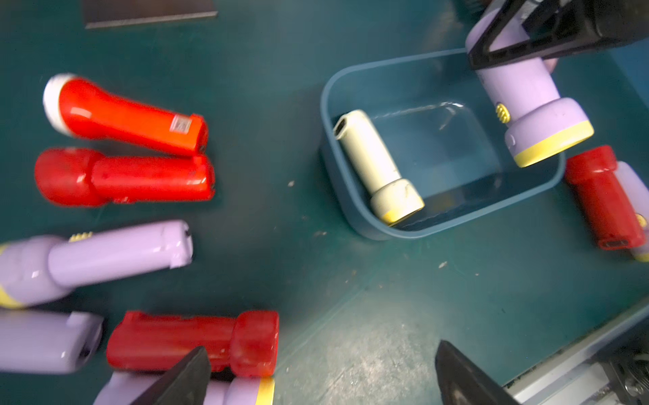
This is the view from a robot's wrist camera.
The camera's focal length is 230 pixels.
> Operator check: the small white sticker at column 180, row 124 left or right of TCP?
Left, that's it.
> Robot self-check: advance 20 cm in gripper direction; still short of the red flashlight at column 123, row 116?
No
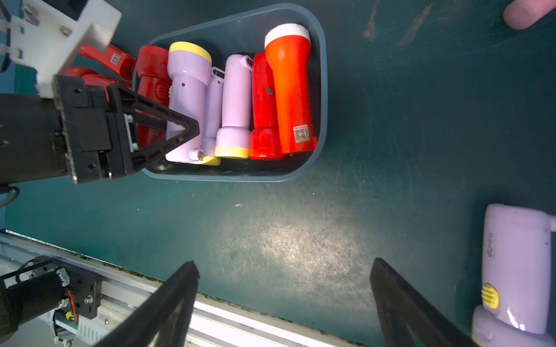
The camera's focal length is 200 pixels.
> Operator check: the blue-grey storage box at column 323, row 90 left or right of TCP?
Right, that's it.
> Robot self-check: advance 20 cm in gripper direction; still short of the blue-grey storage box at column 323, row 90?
No
